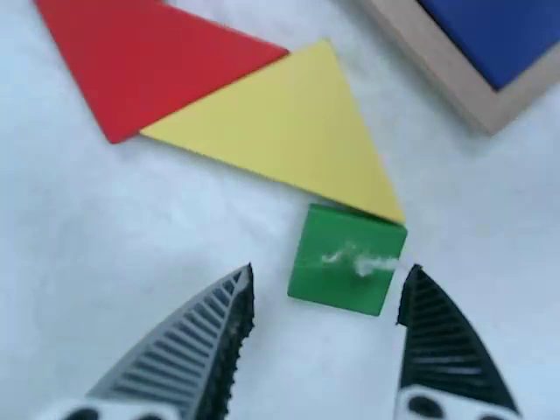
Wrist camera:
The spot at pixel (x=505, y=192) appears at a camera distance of 13.8 cm.
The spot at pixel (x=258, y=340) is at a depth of 16.4 cm.
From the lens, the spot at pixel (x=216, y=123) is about 13.2 cm away.
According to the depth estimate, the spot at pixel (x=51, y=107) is 14.5 cm from the camera.
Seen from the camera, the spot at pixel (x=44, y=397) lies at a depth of 18.4 cm.
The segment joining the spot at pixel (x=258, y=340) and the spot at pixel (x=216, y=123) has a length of 9.0 cm.
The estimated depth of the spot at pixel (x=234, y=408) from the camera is 17.6 cm.
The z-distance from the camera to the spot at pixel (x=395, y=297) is 15.3 cm.
